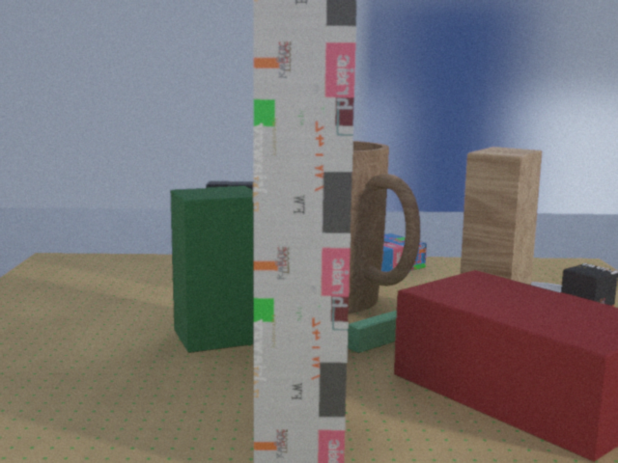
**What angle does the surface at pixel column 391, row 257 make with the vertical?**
0 degrees

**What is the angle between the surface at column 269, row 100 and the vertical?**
0 degrees

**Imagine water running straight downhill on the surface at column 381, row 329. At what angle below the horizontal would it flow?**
90 degrees

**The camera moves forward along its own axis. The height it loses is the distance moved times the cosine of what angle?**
77 degrees

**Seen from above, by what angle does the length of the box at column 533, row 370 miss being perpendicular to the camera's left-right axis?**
40 degrees

